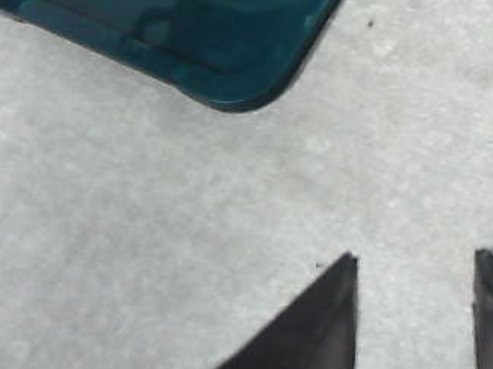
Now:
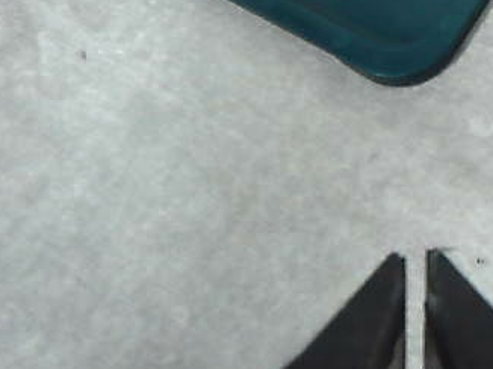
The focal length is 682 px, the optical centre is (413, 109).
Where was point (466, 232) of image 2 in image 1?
[306, 240]
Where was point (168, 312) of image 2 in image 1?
[5, 349]
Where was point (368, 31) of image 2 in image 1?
[207, 62]
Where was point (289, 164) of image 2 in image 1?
[131, 192]
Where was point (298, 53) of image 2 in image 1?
[138, 86]
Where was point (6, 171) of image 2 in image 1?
out of view
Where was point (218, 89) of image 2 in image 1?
[55, 125]
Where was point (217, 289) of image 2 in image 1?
[57, 321]
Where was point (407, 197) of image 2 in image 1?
[249, 213]
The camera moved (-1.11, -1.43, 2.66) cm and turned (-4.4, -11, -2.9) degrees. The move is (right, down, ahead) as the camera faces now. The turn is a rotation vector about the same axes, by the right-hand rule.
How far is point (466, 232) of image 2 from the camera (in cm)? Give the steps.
In image 1: (306, 240)
Lens distortion: small
Without the rotation = (306, 240) rotated by (4.4, 11, 2.9) degrees = (433, 183)
Disparity in y = 183 - 232 = -49 px
Pixels from centre = 183 - 109 = 74 px
Depth = (focal length * move down - pixels from centre * move ahead) / disparity = (682 * (-1.43) - 74 * 2.66) / (-49) = (-975.26 - 196.84) / (-49) = -1172.1 / (-49) = 23.9 cm
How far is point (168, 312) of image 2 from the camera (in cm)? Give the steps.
In image 1: (5, 349)
Lens distortion: small
Without the rotation = (5, 349) rotated by (4.4, 11, 2.9) degrees = (164, 258)
Disparity in y = 258 - 312 = -54 px
Pixels from centre = 258 - 109 = 149 px
Depth = (focal length * move down - pixels from centre * move ahead) / disparity = (682 * (-1.43) - 149 * 2.66) / (-54) = (-975.26 - 396.34) / (-54) = -1371.6 / (-54) = 25.4 cm
